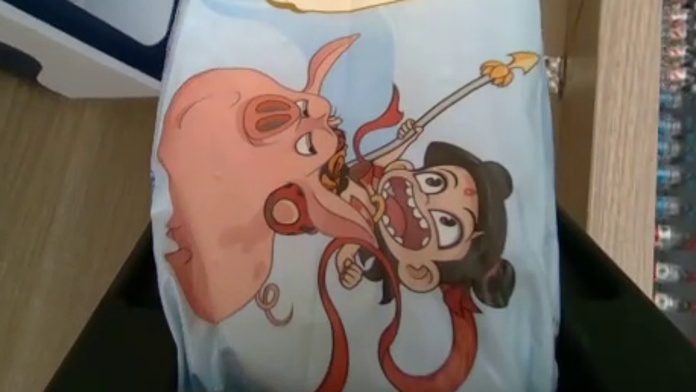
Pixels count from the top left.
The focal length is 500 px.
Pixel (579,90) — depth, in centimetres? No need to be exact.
25 centimetres.
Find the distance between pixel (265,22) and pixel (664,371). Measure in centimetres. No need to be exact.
8 centimetres.
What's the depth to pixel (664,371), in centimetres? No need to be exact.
7 centimetres.
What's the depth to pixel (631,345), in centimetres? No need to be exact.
8 centimetres.
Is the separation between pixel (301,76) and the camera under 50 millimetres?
No.
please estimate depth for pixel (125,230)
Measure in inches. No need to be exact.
12 inches.
